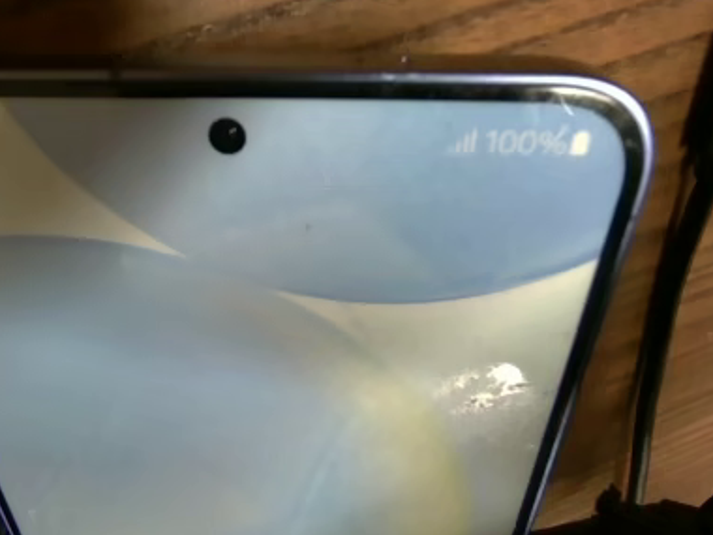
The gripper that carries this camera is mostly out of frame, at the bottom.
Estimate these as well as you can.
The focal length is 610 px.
To line the gripper up with the phone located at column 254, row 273, it should move 1 cm left and 4 cm up.
The phone has a depth from the camera of 7 cm.
